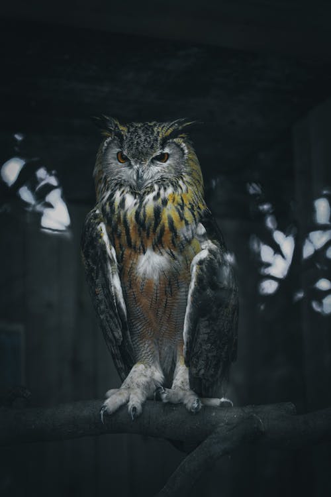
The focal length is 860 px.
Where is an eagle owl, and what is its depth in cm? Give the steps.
Pixel: (158, 267)
Endpoints: (137, 124), (177, 402)
Size in the image = √((177 - 137)² + (402 - 124)²) = 281 px
Actual size ≈ 51.0 cm
Depth = focal length × actual size / size in the image = 860 × 51.0 / 281 = 156.1 cm
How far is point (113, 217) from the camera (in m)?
1.580
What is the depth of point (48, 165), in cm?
159.8
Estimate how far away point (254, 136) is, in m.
1.657
